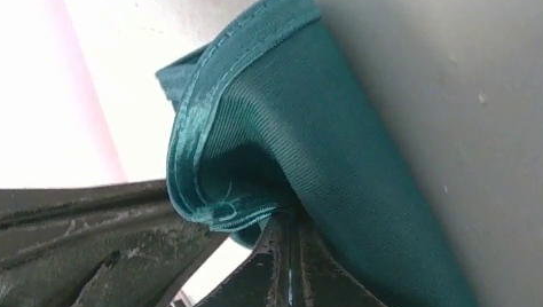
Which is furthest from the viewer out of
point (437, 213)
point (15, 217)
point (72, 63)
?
point (72, 63)

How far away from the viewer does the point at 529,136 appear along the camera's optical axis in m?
0.07

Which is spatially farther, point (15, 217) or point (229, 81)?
point (15, 217)

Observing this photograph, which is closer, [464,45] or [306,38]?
[464,45]

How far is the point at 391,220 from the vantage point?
0.10m

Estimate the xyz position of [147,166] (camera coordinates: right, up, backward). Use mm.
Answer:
(-114, -12, -460)

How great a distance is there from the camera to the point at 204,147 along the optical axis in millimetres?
121

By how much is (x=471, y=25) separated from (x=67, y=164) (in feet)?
2.32

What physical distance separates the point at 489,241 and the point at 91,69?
1.838 feet

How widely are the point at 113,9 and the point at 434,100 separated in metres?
0.29

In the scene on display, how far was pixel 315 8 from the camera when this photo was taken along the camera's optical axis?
107 millimetres

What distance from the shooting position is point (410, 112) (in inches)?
3.90

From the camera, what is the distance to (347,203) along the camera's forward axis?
106 millimetres

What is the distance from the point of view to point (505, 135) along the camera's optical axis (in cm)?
7.9

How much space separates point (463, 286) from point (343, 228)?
0.091 ft

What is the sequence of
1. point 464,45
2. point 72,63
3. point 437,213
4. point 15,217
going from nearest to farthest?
point 464,45, point 437,213, point 15,217, point 72,63

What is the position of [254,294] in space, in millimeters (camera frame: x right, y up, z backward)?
(-3, -25, -86)

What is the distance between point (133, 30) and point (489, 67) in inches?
10.37

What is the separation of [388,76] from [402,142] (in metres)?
0.01

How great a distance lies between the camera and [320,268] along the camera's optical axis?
0.327 ft

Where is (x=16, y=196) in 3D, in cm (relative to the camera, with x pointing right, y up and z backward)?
(-7.1, -1.2, -14.0)

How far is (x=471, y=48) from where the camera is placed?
0.261 ft

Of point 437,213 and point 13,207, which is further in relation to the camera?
point 13,207
